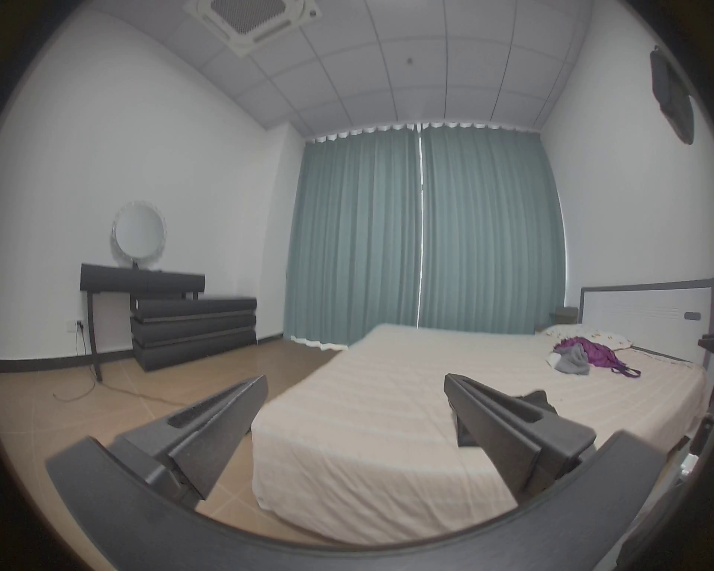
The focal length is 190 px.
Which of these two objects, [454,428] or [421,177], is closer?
[454,428]

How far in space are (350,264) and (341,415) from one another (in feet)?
6.020

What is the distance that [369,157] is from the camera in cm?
216.9

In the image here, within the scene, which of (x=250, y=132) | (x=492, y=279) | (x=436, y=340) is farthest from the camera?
(x=250, y=132)

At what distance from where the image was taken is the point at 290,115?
192.6 centimetres

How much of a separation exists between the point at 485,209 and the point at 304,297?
230.2cm

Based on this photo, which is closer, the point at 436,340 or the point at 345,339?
the point at 436,340

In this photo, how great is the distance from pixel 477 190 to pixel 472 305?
1.248 meters

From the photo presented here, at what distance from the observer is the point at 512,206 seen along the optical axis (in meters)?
1.641

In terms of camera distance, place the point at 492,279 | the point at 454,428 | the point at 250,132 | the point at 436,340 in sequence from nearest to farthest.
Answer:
the point at 454,428
the point at 436,340
the point at 492,279
the point at 250,132

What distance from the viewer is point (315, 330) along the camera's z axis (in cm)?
225.6

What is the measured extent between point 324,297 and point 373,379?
66.19 inches

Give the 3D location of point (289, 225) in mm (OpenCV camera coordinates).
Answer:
(-870, -794, 2391)

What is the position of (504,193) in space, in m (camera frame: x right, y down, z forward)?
(1.634, -1.014, 1.666)

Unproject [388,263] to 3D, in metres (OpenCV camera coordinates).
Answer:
(0.346, -0.233, 2.031)

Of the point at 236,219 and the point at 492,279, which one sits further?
the point at 236,219

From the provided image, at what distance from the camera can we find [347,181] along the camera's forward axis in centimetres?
224.3

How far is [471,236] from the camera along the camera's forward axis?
1787 millimetres

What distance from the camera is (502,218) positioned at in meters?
1.680

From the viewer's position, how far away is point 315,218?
234.1 centimetres

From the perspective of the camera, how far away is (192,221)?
146.7cm

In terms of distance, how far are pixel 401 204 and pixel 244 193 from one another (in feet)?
6.190

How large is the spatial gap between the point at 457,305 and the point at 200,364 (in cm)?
241.3
